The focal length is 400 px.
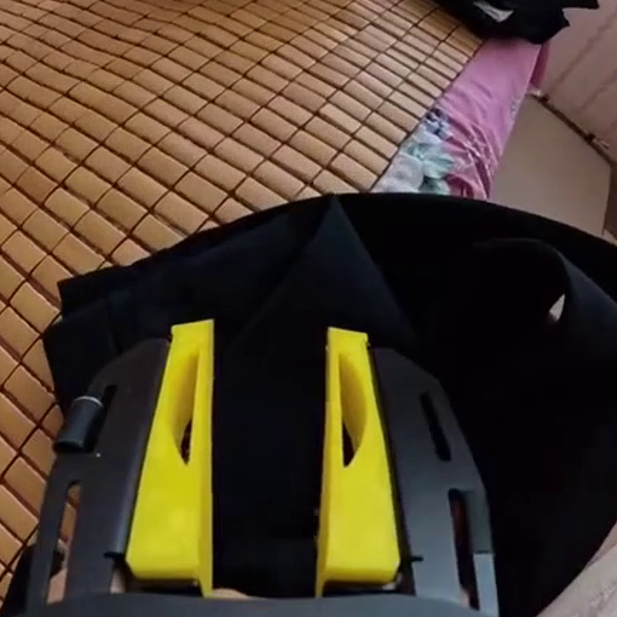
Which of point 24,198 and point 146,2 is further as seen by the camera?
point 146,2

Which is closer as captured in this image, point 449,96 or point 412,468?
point 412,468

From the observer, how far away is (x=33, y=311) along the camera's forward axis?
0.245 m

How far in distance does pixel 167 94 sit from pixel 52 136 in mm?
113

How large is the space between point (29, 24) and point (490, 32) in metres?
0.615

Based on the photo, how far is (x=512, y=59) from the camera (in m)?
0.494

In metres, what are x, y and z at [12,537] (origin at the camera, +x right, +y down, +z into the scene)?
(-0.195, 0.153, 0.192)

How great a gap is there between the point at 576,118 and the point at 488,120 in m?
1.372

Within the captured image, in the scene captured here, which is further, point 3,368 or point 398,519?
point 3,368

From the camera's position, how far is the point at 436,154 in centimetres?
36.8

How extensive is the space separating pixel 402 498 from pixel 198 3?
529 millimetres

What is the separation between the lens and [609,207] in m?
1.263

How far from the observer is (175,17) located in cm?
37.1

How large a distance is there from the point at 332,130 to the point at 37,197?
10.34 inches

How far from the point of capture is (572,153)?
1312mm

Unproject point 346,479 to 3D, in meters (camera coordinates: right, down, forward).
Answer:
(0.008, 0.034, 0.075)

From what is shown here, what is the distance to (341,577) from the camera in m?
0.059

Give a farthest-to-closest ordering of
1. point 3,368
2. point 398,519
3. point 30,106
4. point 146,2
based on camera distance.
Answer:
point 146,2 → point 30,106 → point 3,368 → point 398,519

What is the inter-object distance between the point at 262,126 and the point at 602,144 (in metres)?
1.671

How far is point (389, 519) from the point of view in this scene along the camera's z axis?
0.068 metres

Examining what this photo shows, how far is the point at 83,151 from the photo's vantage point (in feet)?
0.962

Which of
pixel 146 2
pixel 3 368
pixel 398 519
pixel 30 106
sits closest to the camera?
pixel 398 519

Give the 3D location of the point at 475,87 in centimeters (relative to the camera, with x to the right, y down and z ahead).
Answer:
(20.6, -26.6, 42.5)
